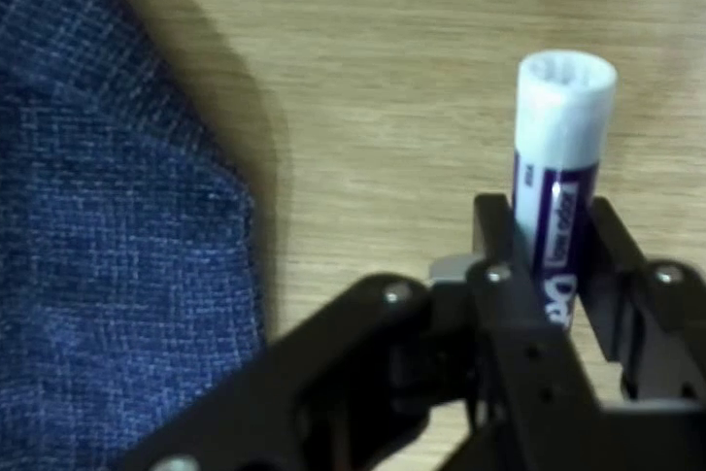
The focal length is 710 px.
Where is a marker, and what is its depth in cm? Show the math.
Position in the image: (566, 79)
Edges: (514, 181), (593, 193)
Apparent size = √((593 − 514)² + (193 − 181)²) = 80 px
True size ≈ 1.6 cm
Distance = focal length × true size / apparent size = 710 × 1.6 / 80 = 14.2 cm
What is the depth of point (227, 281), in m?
0.211
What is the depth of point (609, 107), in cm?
14.1
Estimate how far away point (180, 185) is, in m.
0.203
